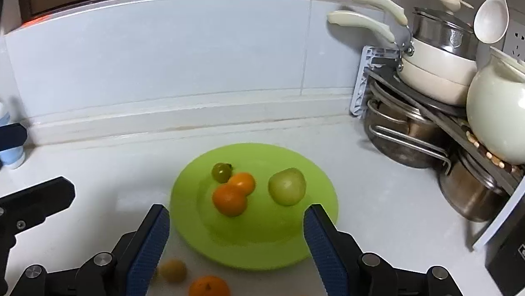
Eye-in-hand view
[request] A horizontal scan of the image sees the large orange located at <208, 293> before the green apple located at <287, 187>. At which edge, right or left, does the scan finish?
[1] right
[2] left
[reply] [1] right
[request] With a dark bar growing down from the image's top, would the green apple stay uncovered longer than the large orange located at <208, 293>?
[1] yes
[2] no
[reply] [2] no
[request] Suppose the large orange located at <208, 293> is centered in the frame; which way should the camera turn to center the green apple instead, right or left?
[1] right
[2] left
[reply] [1] right
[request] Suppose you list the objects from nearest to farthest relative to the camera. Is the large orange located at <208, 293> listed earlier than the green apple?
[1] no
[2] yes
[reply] [2] yes
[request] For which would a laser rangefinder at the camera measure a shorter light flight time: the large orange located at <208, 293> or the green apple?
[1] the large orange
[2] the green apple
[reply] [1] the large orange
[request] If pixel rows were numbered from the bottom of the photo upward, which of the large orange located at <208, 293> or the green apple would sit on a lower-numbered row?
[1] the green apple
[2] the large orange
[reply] [2] the large orange
